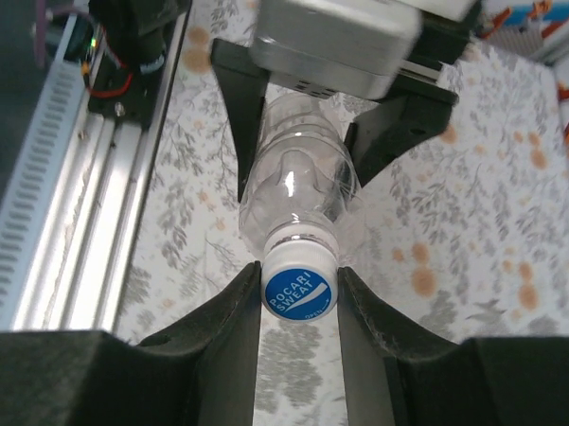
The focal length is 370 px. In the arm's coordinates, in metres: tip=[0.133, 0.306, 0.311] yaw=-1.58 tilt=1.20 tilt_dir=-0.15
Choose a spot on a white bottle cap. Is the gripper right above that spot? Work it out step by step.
White bottle cap: at (299, 289)
Spot straight below the gripper: (300, 273)
Offset right in the image ≈ -0.003 m
Offset up in the image ≈ -0.008 m
Image right, in the arm's axes = (cos(yaw), sin(yaw)) = (cos(-1.58), sin(-1.58)) = (-0.009, -1.000)
Image up, in the arm's axes = (-sin(yaw), cos(yaw)) = (1.000, -0.009)
Move = offset right × image right + offset up × image up = -0.003 × (-0.009, -1.000) + (-0.008) × (1.000, -0.009) = (-0.008, 0.003) m
Goal = tip + move = (0.133, 0.306) + (-0.008, 0.003) = (0.125, 0.309) m
Length of the move = √((-0.008)² + 0.003²) = 0.009 m
Lined up (within 0.02 m)? 0.009 < 0.02, so yes
